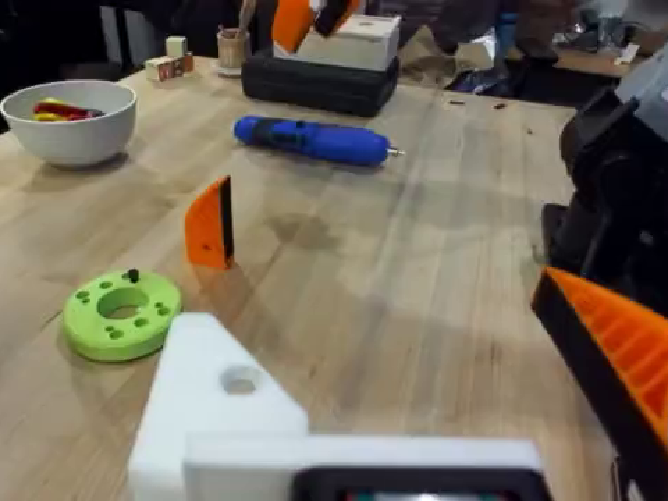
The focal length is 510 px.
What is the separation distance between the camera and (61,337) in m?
0.375

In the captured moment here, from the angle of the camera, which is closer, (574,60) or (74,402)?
(74,402)

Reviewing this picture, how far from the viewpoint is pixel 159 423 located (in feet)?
0.387

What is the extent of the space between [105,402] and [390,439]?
11.26 inches

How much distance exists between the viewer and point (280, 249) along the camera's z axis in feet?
1.609

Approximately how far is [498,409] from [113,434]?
0.256 m

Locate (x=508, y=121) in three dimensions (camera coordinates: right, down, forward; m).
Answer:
(0.277, -0.205, 0.829)

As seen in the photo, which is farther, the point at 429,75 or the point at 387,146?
the point at 429,75

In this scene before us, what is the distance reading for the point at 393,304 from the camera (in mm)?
437

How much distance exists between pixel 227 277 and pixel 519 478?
368 millimetres

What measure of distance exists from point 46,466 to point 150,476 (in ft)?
0.768

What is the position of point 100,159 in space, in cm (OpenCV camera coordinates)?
(-27.9, -10.9, 59.1)

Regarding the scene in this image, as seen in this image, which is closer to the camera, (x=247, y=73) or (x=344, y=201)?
(x=344, y=201)

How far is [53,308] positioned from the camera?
1.316 ft

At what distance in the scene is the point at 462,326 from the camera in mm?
421

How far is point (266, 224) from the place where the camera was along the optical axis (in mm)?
526

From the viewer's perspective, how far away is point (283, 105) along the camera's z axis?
825mm
